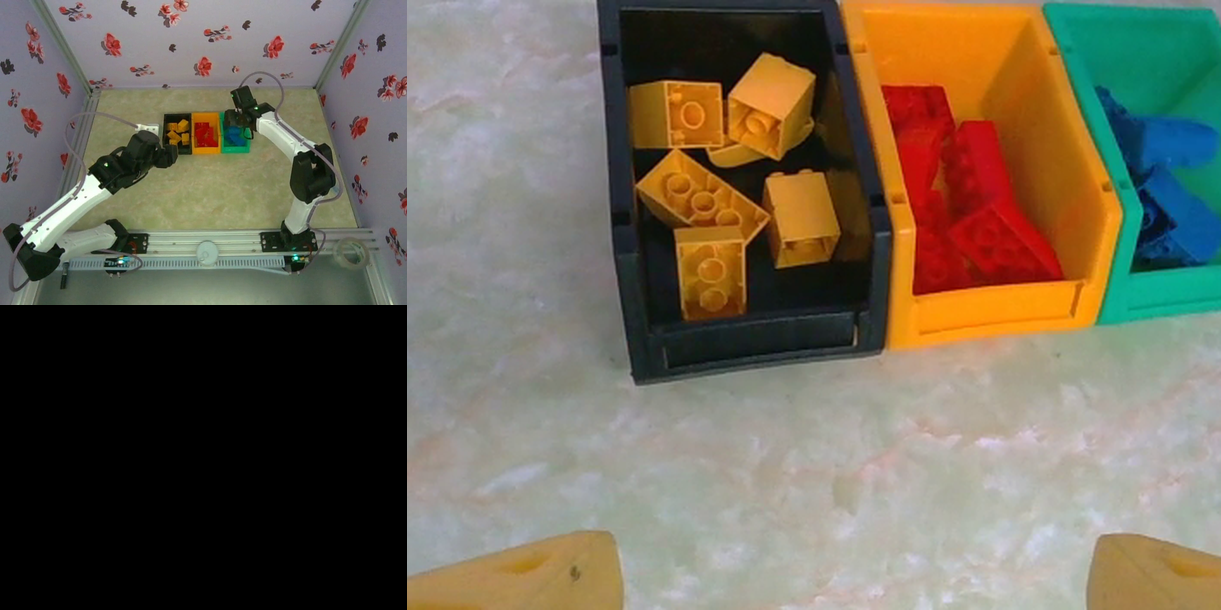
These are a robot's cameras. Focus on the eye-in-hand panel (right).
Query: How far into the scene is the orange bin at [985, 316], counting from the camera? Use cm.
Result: about 34 cm
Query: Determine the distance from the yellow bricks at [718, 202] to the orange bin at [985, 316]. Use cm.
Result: about 15 cm
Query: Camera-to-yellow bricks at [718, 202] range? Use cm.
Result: about 37 cm
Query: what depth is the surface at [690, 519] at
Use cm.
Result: about 32 cm
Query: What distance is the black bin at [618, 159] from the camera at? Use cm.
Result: about 30 cm
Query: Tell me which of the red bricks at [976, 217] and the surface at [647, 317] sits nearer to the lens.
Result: the surface at [647, 317]
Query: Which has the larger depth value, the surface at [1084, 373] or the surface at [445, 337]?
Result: the surface at [1084, 373]
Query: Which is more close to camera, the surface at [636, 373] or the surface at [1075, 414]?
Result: the surface at [636, 373]
